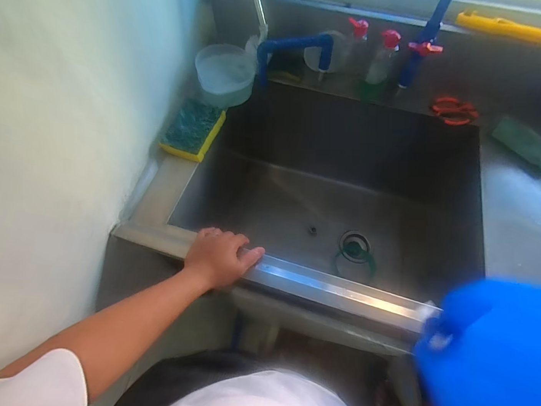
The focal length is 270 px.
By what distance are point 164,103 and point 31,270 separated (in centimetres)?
40.3

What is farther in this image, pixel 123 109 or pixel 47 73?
pixel 123 109

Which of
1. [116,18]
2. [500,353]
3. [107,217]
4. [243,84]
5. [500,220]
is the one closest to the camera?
[500,353]

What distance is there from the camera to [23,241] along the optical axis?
1.088ft

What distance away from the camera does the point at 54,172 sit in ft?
1.22

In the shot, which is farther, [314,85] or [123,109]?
[314,85]

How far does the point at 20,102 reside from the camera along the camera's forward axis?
0.31 meters

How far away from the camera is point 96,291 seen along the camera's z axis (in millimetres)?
510

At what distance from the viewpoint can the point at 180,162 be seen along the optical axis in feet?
1.93

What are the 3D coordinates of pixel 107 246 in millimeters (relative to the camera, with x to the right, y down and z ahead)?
(-304, 81, 511)

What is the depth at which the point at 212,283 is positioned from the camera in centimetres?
43.9

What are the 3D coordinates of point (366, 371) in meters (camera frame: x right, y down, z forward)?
(0.404, 0.707, 1.152)

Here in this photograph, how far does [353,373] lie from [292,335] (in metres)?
0.29

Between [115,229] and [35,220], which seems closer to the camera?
[35,220]

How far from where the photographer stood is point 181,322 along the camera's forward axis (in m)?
0.98

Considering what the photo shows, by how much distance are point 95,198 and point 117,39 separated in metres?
0.26

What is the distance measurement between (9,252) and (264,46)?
58.5 centimetres

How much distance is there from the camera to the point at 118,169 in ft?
1.66

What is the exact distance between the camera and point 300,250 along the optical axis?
91.8 cm

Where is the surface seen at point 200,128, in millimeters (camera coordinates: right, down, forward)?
(-154, -165, 608)

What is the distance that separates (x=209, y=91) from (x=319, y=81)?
295mm

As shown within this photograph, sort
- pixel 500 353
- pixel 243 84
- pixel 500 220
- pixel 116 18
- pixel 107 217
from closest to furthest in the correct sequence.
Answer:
pixel 500 353 → pixel 116 18 → pixel 107 217 → pixel 243 84 → pixel 500 220

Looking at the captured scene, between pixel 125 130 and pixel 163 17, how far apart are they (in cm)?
25.1
